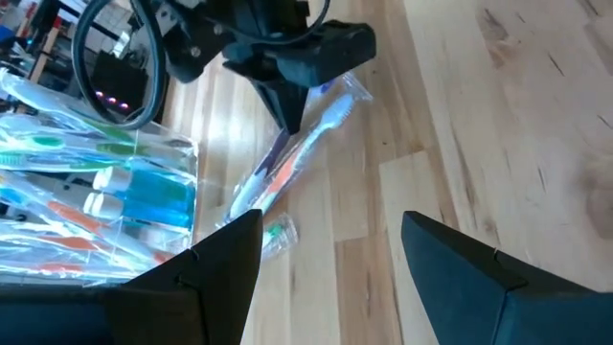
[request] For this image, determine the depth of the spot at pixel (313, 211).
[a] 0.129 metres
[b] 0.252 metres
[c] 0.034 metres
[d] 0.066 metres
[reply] [b] 0.252 metres
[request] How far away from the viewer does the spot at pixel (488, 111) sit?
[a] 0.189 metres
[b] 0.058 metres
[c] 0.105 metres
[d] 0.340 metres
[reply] [a] 0.189 metres
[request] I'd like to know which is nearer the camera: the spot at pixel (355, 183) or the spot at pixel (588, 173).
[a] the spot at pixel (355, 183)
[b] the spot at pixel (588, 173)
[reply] [b] the spot at pixel (588, 173)
